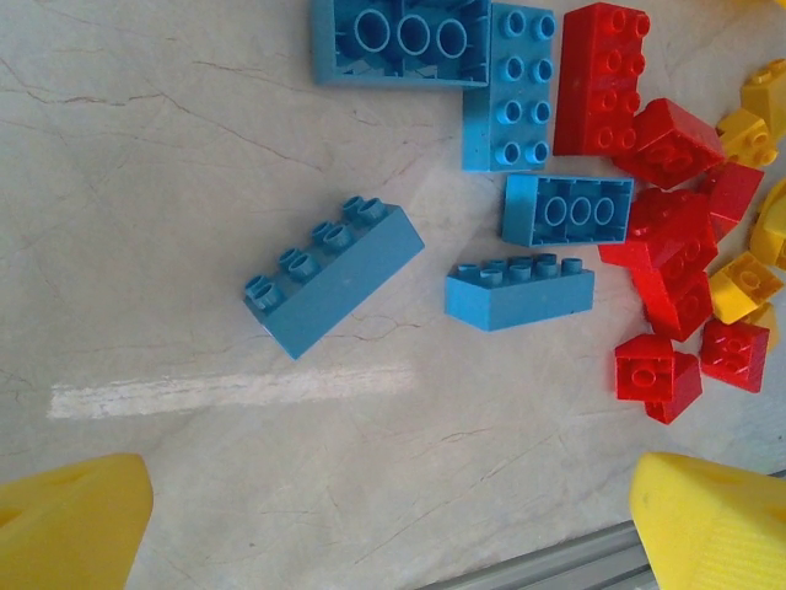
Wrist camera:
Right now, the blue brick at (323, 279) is 85 mm from the gripper tips.
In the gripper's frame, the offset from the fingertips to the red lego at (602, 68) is 95 mm right, 70 mm up and 165 mm forward.
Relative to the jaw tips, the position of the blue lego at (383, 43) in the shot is higher.
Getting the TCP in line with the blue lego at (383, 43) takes 1 mm left and 78 mm up.
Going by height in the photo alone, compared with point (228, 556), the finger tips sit higher.
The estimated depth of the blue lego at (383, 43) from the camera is 163 mm.
